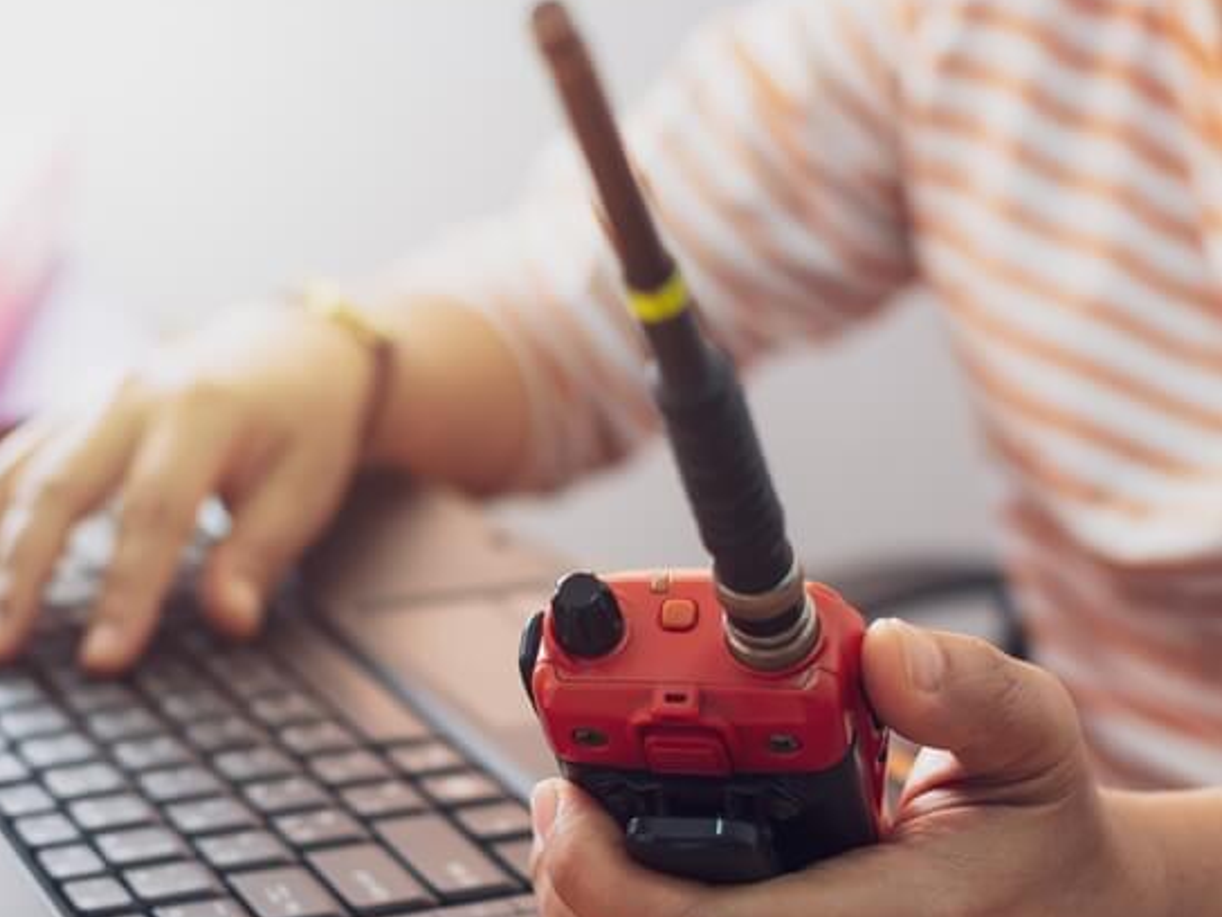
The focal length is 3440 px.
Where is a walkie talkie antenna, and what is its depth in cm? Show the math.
Pixel: (690, 383)
Edges: (551, 1), (789, 666)
Apparent size = √((789 - 551)² + (666 - 1)²) = 706 px
Physical size ≈ 11.7 cm
Distance from the camera = focal length · physical size / apparent size = 3440 · 11.7 / 706 = 57.0 cm
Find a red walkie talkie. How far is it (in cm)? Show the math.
Pixel: (697, 648)
Edges: (562, 7), (751, 877)
Apparent size = √((751 - 562)² + (877 - 7)²) = 890 px
Physical size ≈ 15.5 cm
Distance from the camera = focal length · physical size / apparent size = 3440 · 15.5 / 890 = 59.9 cm
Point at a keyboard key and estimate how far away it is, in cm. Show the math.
Pixel: (443, 857)
Edges: (380, 821), (513, 891)
Apparent size = √((513 - 380)² + (891 - 821)²) = 150 px
Physical size ≈ 3.2 cm
Distance from the camera = focal length · physical size / apparent size = 3440 · 3.2 / 150 = 73.4 cm
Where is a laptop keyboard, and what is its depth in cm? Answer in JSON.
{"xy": [178, 763], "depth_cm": 80.6}
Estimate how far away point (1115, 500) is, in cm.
101.9
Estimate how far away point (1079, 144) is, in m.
1.04
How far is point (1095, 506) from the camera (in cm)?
102.6
